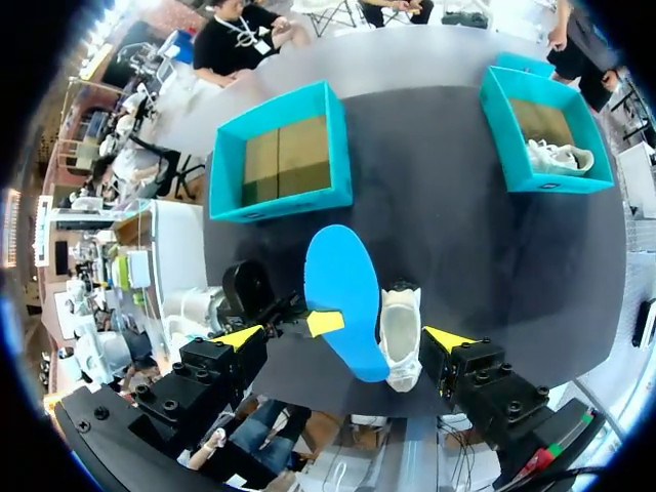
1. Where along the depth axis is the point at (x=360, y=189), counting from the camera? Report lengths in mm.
529
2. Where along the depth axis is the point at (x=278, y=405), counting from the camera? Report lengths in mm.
1094
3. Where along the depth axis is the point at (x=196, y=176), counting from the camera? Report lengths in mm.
1828
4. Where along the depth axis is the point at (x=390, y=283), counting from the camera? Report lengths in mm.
516
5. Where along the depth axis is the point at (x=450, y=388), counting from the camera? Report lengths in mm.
68
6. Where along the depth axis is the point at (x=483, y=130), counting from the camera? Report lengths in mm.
418
